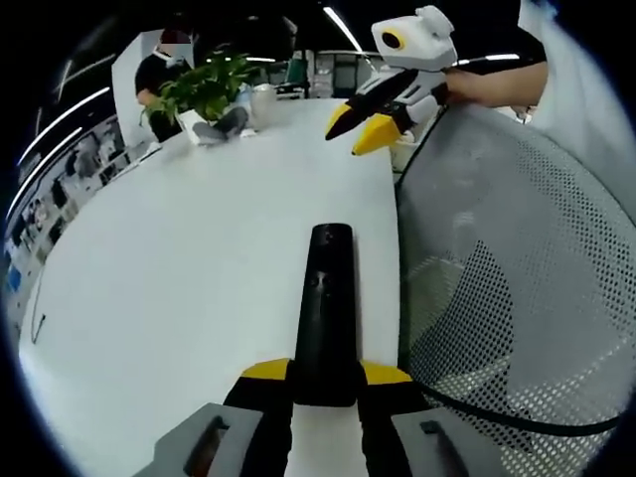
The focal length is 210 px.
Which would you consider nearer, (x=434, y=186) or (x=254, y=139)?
(x=434, y=186)

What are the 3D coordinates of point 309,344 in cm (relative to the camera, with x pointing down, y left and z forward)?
(5.3, 1.1, 11.4)

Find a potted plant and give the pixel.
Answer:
[204,87]

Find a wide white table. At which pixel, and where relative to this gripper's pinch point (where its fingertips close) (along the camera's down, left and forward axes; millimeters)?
[179, 268], offset (-34, 156, 60)

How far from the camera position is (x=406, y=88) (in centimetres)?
15.3

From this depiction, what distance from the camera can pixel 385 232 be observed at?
0.699ft

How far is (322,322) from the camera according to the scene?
12.2cm

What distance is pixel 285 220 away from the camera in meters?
0.23

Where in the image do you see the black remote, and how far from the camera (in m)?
(326, 298), 0.132 m

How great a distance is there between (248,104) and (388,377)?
69.3 cm

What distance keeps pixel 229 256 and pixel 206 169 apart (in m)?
0.28

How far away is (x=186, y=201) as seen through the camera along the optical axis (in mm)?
273

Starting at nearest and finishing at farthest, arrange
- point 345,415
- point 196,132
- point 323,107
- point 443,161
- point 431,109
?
1. point 345,415
2. point 431,109
3. point 443,161
4. point 196,132
5. point 323,107

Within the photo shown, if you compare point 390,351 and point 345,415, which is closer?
point 345,415

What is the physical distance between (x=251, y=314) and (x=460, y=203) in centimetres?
22.2

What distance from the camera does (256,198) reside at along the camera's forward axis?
26.4 cm

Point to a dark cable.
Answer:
[517,422]

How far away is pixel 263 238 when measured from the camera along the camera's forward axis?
212 millimetres

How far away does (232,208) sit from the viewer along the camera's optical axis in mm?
251

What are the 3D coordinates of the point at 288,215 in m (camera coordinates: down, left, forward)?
(-0.044, 0.045, 0.236)

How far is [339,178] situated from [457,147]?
17.1cm
